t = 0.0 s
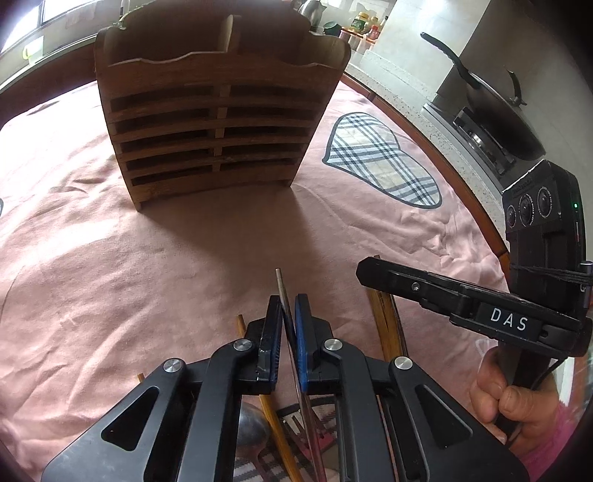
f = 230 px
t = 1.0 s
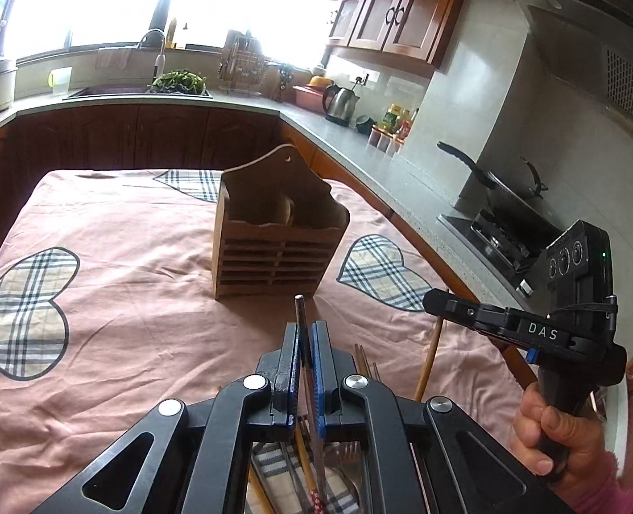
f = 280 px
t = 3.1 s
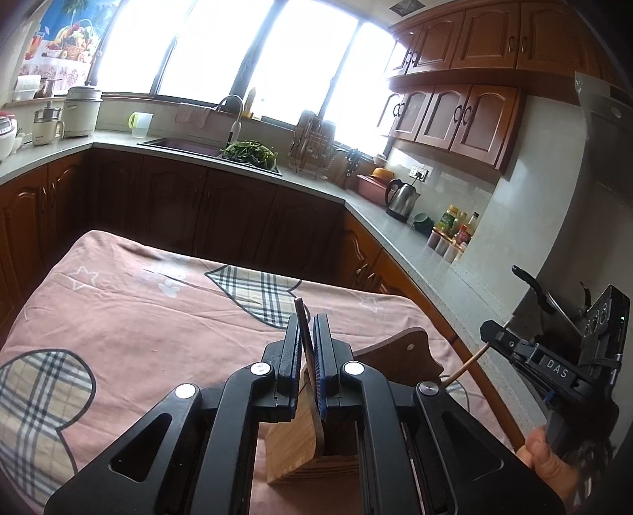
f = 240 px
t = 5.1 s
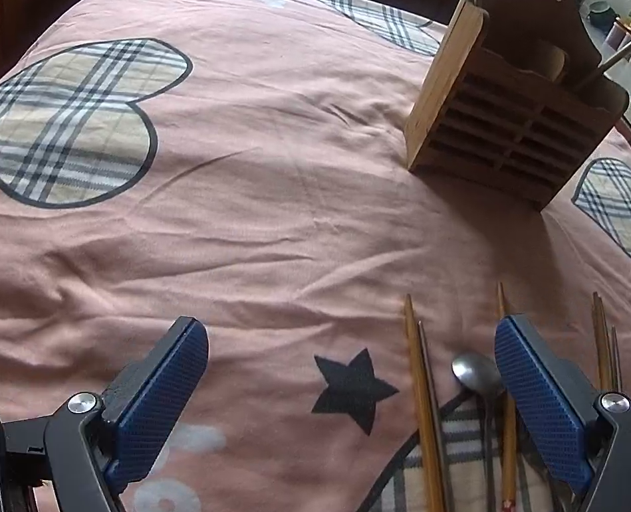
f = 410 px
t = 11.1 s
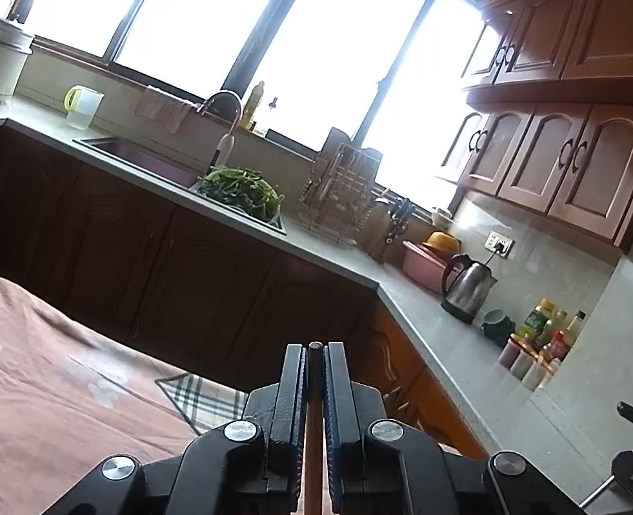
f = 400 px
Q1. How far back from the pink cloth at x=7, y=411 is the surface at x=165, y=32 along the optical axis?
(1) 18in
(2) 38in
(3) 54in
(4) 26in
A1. 3

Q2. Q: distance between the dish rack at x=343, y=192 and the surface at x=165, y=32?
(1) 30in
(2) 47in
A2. 2

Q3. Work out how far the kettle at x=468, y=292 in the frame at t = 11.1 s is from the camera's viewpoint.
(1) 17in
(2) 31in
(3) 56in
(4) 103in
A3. 3

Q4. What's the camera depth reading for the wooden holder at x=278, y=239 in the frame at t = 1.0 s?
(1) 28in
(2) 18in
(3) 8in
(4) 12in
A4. 4

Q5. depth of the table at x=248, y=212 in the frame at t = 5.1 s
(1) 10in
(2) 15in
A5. 1

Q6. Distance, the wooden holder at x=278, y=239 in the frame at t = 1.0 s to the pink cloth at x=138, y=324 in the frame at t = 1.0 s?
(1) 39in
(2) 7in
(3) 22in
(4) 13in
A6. 2

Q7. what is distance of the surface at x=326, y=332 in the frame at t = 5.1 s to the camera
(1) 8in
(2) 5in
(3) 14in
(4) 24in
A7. 1

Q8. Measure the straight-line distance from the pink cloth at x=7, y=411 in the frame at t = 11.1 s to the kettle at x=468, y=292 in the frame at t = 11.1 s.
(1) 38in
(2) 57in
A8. 2

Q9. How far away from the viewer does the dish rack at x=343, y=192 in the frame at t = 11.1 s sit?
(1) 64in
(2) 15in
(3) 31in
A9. 1

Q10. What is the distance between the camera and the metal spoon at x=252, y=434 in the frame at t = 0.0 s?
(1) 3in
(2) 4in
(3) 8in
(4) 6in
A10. 2

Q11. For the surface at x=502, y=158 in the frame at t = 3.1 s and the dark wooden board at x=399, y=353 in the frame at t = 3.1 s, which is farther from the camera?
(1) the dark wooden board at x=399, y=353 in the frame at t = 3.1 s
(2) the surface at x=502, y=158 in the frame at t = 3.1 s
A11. 2

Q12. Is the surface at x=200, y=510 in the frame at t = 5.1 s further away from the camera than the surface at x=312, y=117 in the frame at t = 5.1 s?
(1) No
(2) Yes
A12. 1

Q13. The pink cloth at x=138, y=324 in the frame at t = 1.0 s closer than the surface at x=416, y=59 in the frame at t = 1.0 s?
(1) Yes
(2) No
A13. 1

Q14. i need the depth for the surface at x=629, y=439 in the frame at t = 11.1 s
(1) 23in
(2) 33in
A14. 1

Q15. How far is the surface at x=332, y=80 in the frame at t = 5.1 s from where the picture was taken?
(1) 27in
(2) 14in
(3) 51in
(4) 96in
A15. 2

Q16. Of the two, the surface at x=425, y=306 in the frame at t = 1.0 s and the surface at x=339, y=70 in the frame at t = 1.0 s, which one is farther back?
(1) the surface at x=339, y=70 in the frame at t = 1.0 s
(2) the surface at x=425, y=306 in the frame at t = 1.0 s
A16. 1

